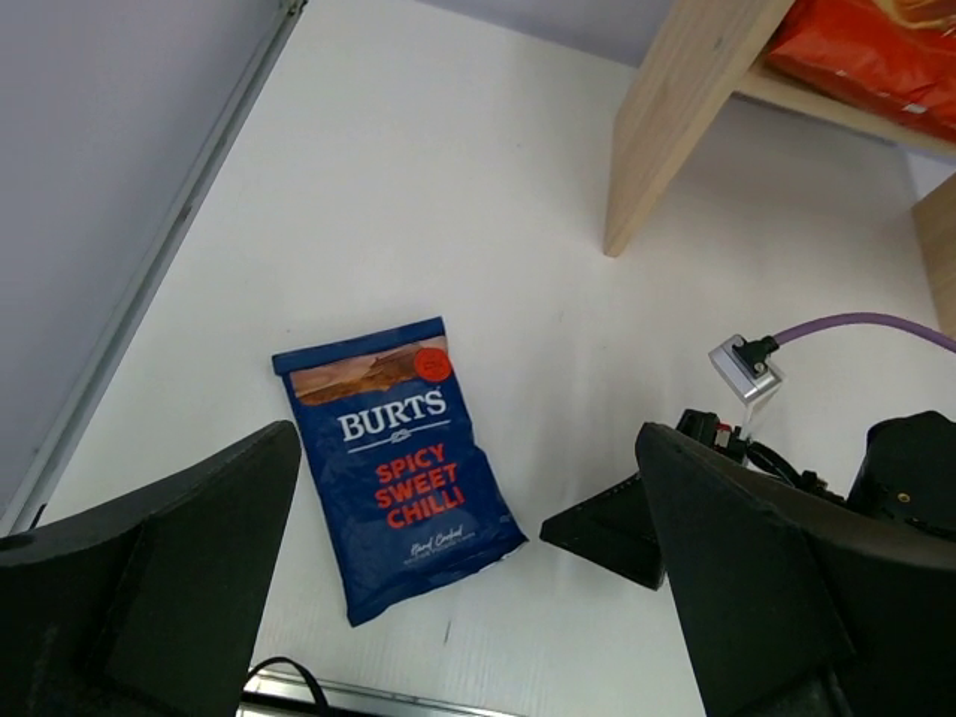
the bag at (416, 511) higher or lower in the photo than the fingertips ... Lower
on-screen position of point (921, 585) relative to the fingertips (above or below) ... Below
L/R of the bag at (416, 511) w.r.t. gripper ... Left
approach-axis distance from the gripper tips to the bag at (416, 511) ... 10.1 cm
